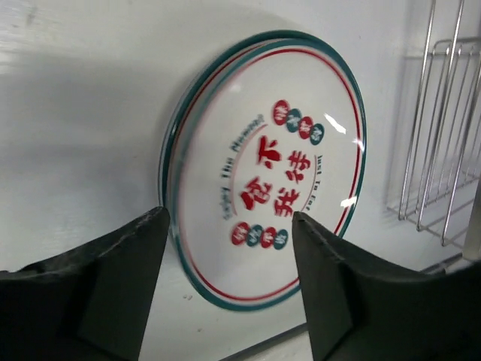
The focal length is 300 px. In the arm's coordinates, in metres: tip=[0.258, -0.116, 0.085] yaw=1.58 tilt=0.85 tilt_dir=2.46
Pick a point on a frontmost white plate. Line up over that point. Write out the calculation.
Frontmost white plate: at (271, 148)
Spot straight below the gripper: (187, 193)
Gap right in the image ≈ 0.073 m
Gap up in the image ≈ 0.021 m
Image right, in the arm's axes = (cos(yaw), sin(yaw)) = (cos(1.58), sin(1.58)) = (-0.009, 1.000)
Image up, in the arm's axes = (-sin(yaw), cos(yaw)) = (-1.000, -0.009)
Move = gap right × image right + gap up × image up = 0.073 × (-0.009, 1.000) + 0.021 × (-1.000, -0.009) = (-0.022, 0.073) m
Goal = tip + move = (0.258, -0.116) + (-0.022, 0.073) = (0.236, -0.043) m
Length of the move = √((-0.022)² + 0.073²) = 0.076 m
Lined up already (within 0.02 m)? 0.076 ≥ 0.02, so no
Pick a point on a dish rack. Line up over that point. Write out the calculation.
Dish rack: at (443, 165)
Spot straight below the gripper: (187, 193)
Gap right in the image ≈ 0.437 m
Gap up in the image ≈ -0.035 m (as if seen from straight overhead; perspective puts the point's pixel above the landing spot)
Image right, in the arm's axes = (cos(yaw), sin(yaw)) = (cos(1.58), sin(1.58)) = (-0.009, 1.000)
Image up, in the arm's axes = (-sin(yaw), cos(yaw)) = (-1.000, -0.009)
Move = gap right × image right + gap up × image up = 0.437 × (-0.009, 1.000) + (-0.035) × (-1.000, -0.009) = (0.031, 0.437) m
Goal = tip + move = (0.258, -0.116) + (0.031, 0.437) = (0.289, 0.321) m
Length of the move = √(0.031² + 0.437²) = 0.438 m
Lined up already (within 0.02 m)? 0.438 ≥ 0.02, so no
